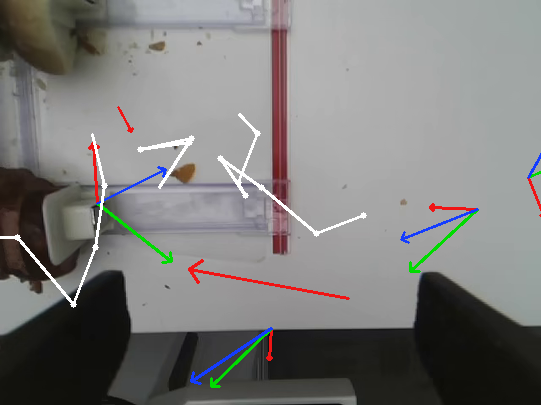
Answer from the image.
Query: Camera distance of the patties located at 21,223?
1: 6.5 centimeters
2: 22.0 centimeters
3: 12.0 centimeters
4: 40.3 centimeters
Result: 2: 22.0 centimeters
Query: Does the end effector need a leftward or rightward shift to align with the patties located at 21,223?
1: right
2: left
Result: 2: left
